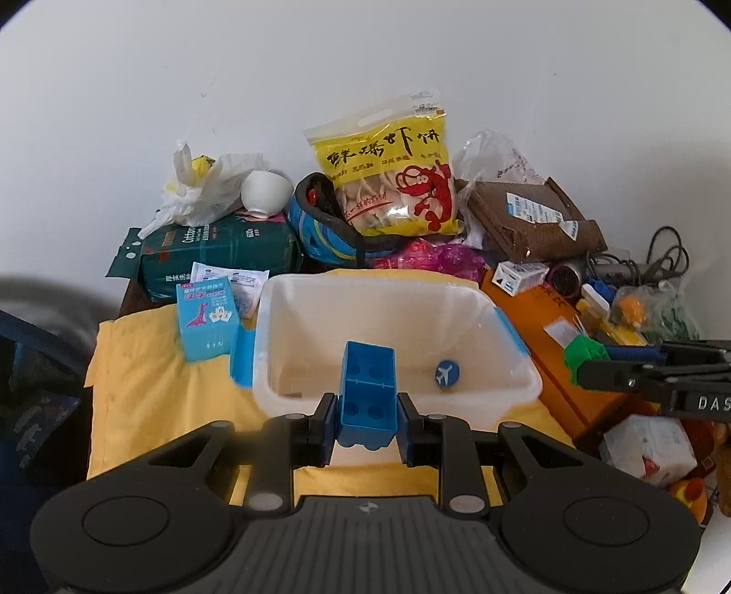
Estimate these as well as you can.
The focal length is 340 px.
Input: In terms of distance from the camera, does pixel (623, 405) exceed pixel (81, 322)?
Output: no
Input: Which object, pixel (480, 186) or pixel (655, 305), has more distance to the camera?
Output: pixel (480, 186)
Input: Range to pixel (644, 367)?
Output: 14.4 centimeters
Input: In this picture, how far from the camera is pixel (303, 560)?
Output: 4.5 centimeters
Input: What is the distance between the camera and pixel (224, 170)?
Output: 49.3 centimeters
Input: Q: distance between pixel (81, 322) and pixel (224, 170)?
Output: 59.7 centimeters
